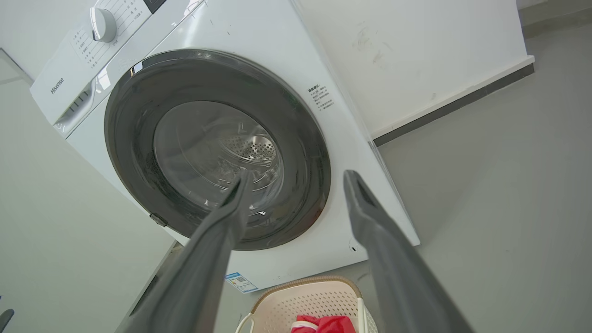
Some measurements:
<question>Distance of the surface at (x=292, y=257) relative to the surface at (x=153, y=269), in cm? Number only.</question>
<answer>100.5</answer>
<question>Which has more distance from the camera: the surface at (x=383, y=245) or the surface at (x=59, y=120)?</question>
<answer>surface at (x=59, y=120)</answer>
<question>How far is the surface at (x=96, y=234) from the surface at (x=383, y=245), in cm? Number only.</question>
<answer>143.2</answer>
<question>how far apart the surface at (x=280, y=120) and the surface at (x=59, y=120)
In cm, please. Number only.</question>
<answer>50.3</answer>
